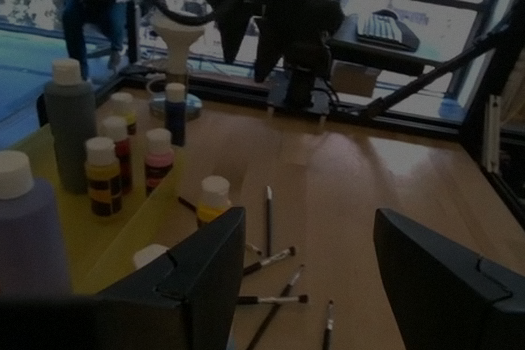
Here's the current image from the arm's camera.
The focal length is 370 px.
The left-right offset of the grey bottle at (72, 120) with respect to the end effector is 23.9 cm left.
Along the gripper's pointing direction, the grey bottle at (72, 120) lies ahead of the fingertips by 30.9 cm.
